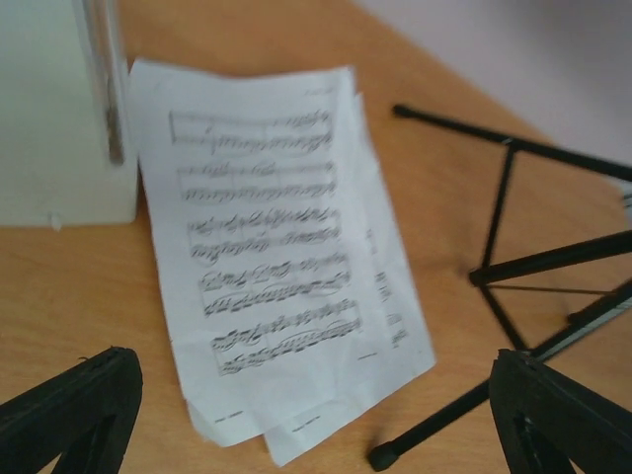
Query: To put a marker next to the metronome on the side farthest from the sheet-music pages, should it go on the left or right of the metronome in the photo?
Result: Left
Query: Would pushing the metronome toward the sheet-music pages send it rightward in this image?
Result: Yes
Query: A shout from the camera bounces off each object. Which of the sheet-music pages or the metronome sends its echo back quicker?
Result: The metronome
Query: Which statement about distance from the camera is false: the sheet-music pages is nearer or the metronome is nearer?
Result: The sheet-music pages is nearer
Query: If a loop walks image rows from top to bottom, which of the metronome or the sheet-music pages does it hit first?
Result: The metronome
